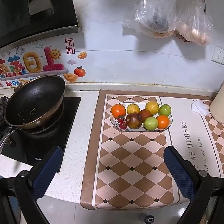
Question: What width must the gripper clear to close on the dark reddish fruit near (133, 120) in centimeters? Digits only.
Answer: 6.5

